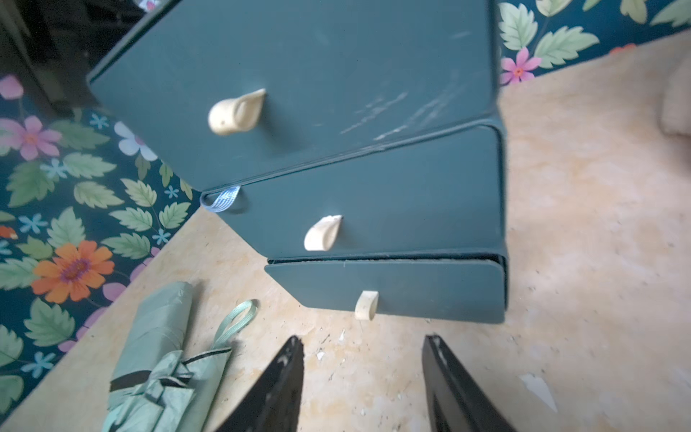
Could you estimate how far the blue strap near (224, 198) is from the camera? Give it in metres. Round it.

0.15 metres

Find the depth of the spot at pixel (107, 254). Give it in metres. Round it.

0.48 metres

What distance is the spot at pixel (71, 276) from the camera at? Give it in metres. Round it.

0.44 metres

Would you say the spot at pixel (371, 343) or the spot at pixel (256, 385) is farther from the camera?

The spot at pixel (371, 343)

